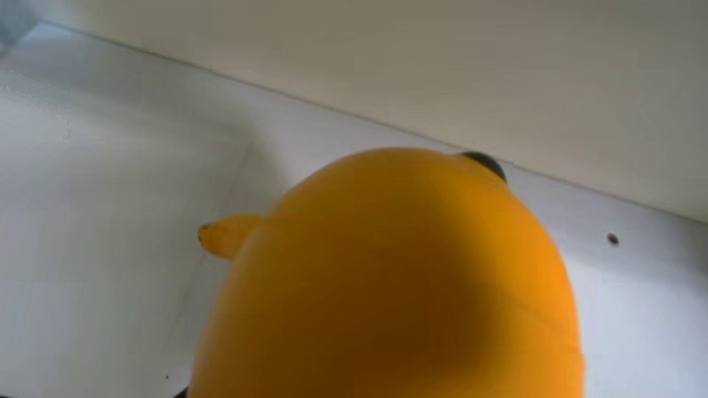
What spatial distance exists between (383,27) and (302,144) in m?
0.08

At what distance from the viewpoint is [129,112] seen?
0.21 meters

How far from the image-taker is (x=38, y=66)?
0.698 feet

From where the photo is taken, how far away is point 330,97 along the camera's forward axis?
0.23m

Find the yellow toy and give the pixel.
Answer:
(399, 289)

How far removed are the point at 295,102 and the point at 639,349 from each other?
9.97 inches

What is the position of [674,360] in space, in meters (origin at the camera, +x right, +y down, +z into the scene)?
(0.187, 0.092, 0.203)

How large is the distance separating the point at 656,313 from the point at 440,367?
24.4 cm

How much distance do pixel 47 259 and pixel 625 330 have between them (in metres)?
0.31

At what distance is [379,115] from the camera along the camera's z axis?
235 mm

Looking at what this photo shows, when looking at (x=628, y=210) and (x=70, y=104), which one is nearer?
(x=70, y=104)

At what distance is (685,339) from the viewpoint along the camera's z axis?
211 mm

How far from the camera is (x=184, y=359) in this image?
15.8cm

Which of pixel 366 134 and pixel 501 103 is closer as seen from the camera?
pixel 501 103

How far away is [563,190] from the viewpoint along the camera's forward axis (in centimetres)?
24.9

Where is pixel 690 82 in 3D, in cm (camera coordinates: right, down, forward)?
(16.6, -5.7, 17.2)

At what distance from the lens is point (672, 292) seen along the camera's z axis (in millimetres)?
225

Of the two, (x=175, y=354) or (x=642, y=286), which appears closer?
(x=175, y=354)
